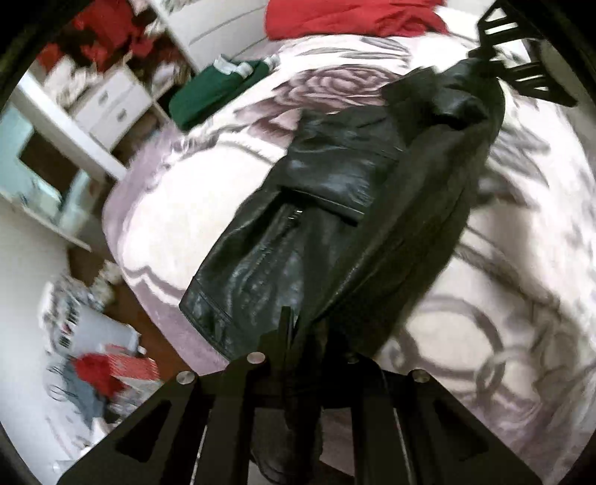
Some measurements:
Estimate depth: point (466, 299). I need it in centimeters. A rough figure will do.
21

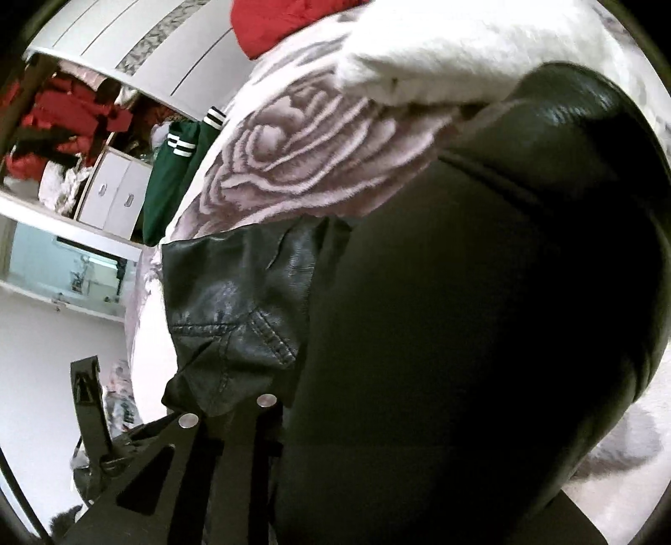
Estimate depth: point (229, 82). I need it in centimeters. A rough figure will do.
112

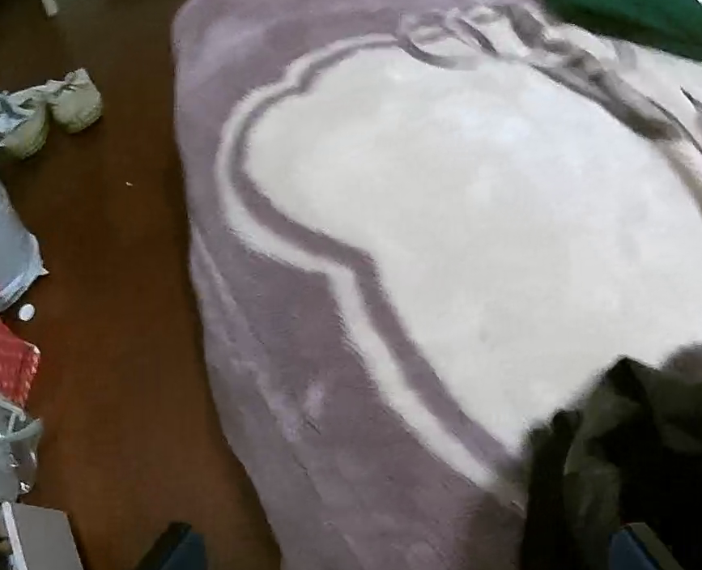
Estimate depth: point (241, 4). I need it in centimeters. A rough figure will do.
51

